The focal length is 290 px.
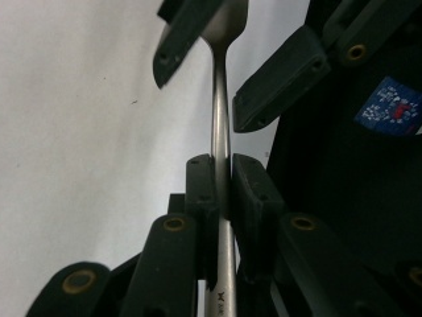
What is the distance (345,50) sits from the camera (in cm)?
9.4

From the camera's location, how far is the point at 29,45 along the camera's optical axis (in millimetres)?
161

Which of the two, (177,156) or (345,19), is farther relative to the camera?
(177,156)

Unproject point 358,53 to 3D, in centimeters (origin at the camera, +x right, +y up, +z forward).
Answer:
(4.8, 3.4, 9.5)

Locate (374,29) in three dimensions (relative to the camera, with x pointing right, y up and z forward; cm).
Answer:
(4.8, 3.8, 8.6)

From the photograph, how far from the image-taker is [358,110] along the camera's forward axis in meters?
0.221

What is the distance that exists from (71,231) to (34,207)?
2.5 centimetres

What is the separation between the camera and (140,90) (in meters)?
0.174

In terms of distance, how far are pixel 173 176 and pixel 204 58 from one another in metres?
0.077

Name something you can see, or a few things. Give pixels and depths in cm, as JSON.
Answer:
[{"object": "metal fork", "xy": [219, 99], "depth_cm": 9.5}]

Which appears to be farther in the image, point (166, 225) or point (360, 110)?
point (360, 110)

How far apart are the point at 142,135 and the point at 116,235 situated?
62 mm

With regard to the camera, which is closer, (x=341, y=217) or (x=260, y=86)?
(x=260, y=86)

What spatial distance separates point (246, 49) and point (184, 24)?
0.399 ft

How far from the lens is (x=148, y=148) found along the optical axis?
173mm

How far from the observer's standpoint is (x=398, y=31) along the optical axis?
0.287 ft

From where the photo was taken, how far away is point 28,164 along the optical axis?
15.8 centimetres

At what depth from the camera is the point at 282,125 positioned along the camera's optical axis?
0.644 feet
